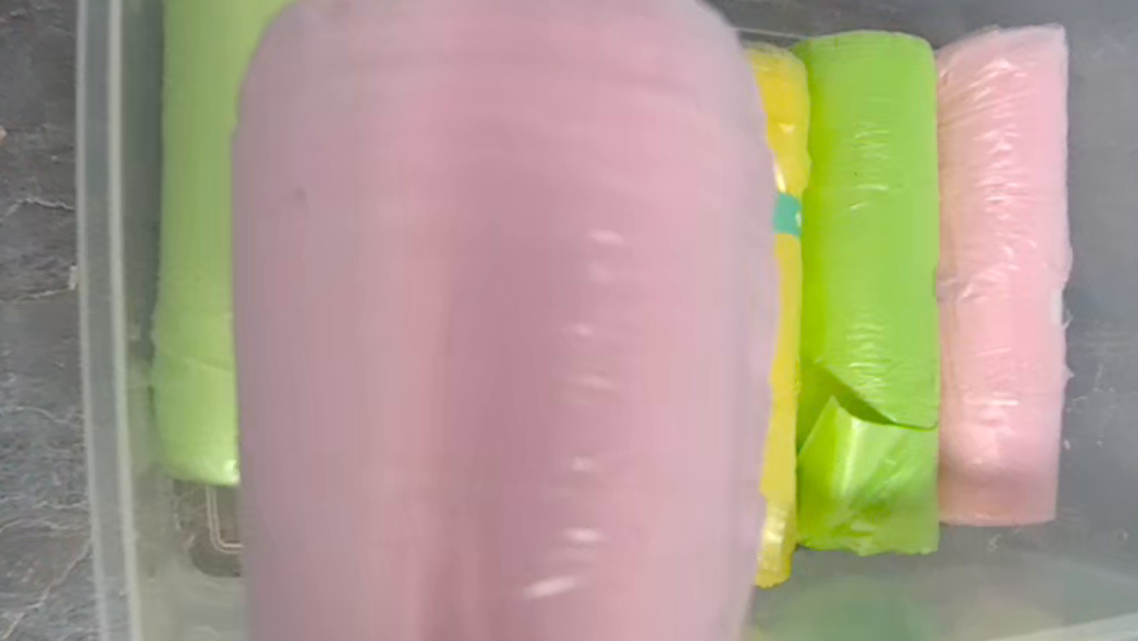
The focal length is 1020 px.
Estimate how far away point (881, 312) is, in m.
0.288
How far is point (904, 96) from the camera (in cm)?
29.1
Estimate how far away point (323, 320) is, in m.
0.070
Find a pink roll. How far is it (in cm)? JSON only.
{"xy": [493, 506], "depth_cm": 6.7}
